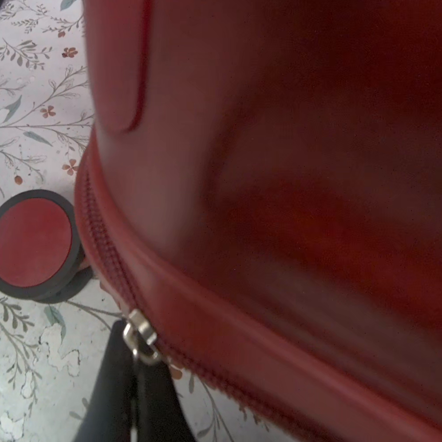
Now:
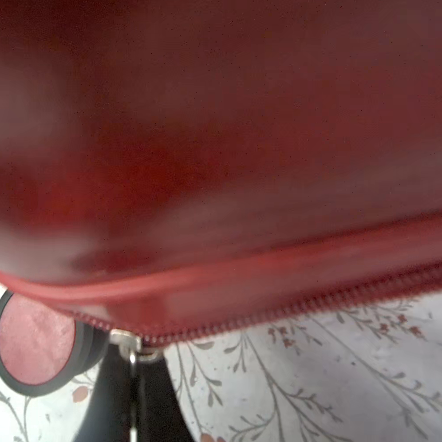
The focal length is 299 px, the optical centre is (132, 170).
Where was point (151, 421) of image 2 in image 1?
on the gripper
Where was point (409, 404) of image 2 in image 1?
out of view
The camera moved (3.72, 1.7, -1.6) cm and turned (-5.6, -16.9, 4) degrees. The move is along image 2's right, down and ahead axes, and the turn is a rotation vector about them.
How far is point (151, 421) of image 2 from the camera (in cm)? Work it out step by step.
In image 1: it moves with the camera, so can't triangulate
Estimated depth ~ 6.1 cm
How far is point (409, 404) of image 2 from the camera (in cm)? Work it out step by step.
In image 1: out of view, so can't triangulate
Estimated depth ~ 14.2 cm
